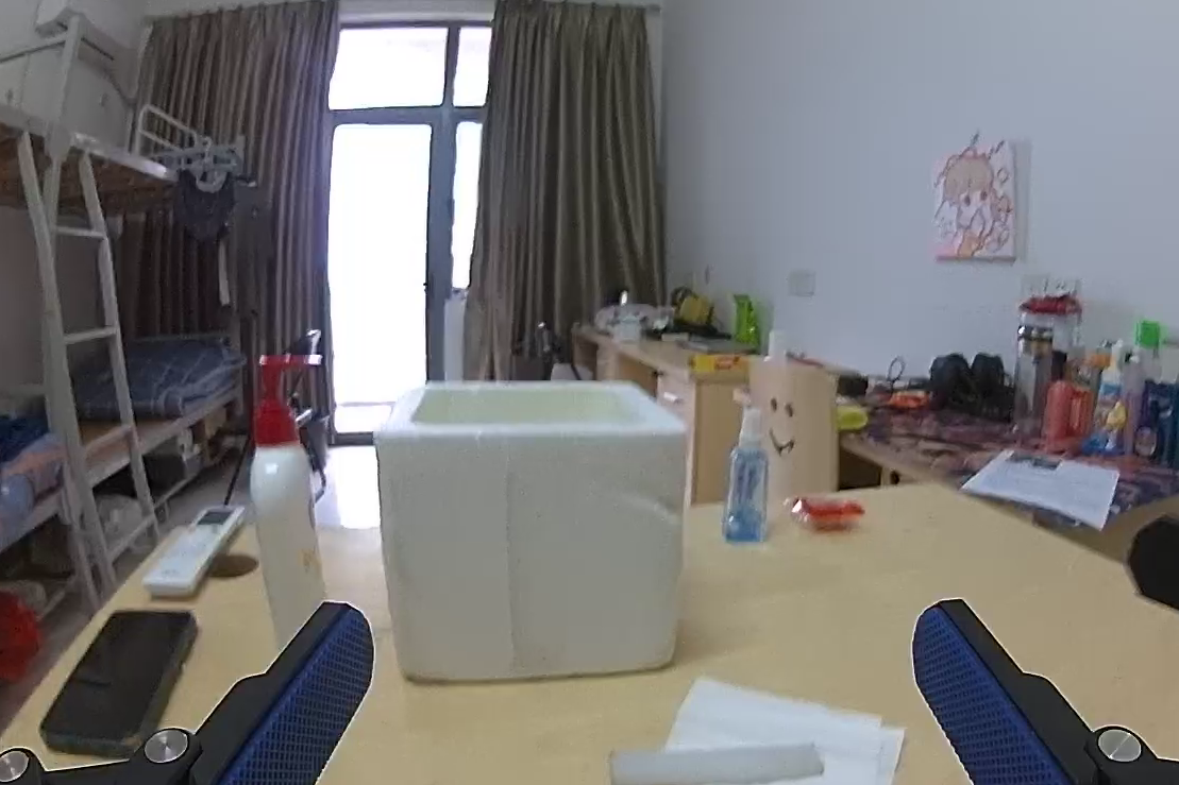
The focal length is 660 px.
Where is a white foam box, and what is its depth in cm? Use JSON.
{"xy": [531, 526], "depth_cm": 36.1}
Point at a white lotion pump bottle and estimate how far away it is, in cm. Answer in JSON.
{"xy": [285, 513], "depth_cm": 34.4}
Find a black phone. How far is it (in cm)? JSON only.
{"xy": [120, 680], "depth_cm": 28.8}
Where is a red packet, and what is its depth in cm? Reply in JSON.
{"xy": [825, 513], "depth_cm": 65.3}
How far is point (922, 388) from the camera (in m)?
1.504
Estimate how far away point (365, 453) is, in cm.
357.6
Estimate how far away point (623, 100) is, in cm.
367.2
